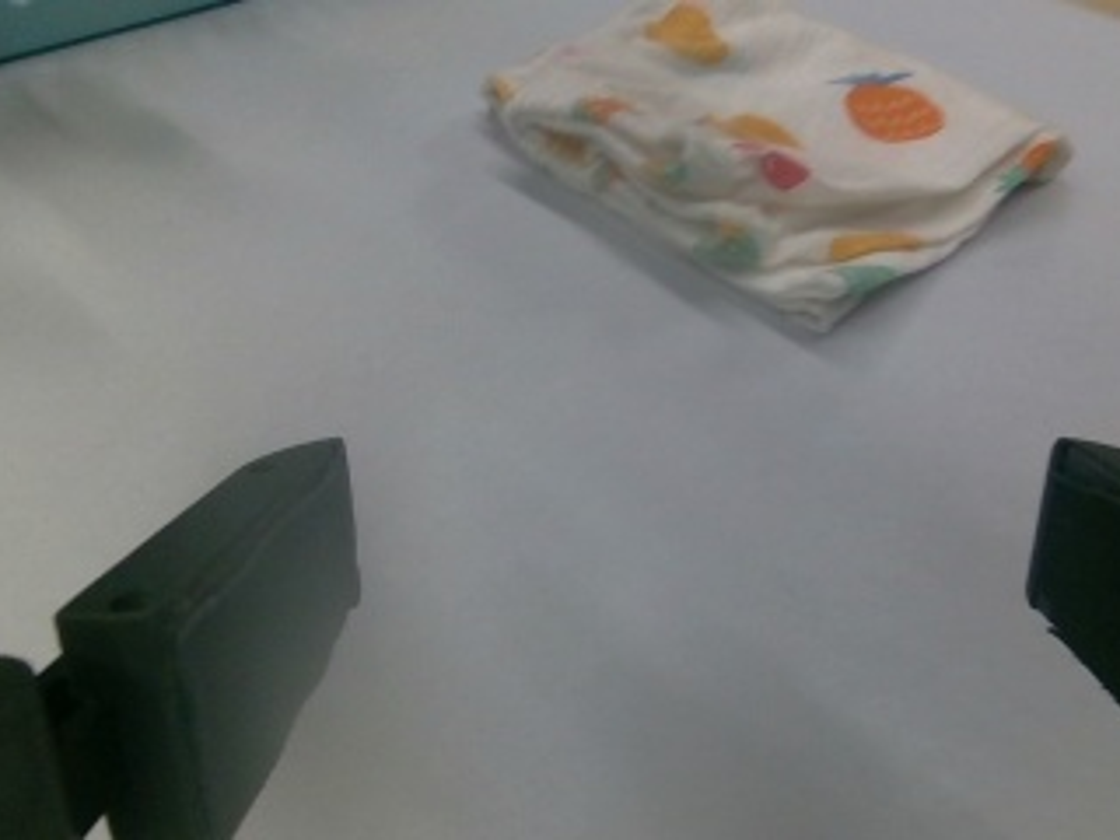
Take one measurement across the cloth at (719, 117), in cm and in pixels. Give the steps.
Real span: about 13.9 cm
Edge pixels: (574, 39), (959, 247)
Span in the image = sqrt((959 - 574)^2 + (247 - 39)^2) = 438 px
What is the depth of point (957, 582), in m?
0.151
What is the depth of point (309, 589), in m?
0.080
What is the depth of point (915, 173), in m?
0.225
